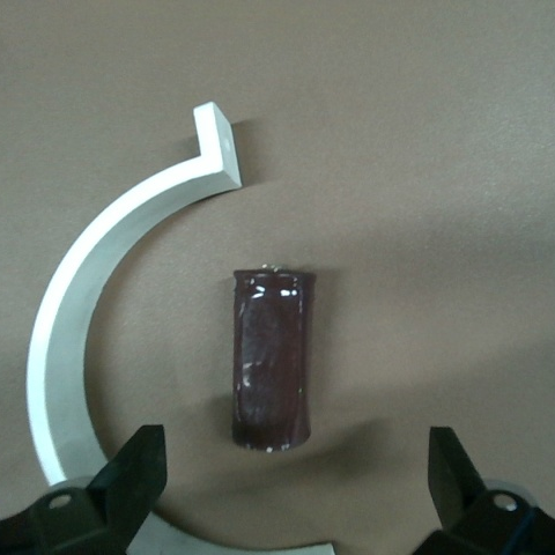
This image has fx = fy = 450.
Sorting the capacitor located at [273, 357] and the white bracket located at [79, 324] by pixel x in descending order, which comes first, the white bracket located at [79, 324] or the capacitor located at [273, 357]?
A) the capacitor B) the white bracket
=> A)
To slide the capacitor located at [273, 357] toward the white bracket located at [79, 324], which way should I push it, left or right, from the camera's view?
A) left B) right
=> A)
